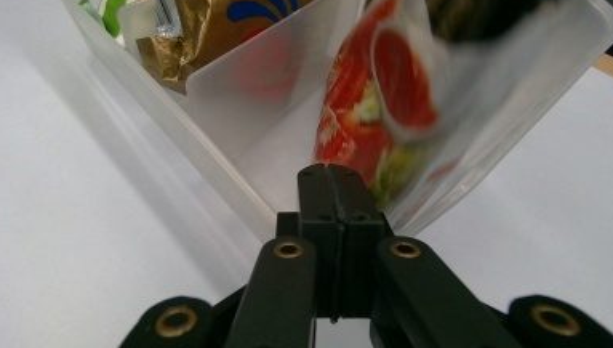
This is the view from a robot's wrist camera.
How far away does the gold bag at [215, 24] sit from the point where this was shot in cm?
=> 13.7
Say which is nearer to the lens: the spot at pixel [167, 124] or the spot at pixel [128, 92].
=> spot at pixel [167, 124]
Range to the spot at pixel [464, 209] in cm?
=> 18.4
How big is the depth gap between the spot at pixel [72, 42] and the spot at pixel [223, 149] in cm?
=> 4.8
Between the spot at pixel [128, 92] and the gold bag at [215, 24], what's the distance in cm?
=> 9.1
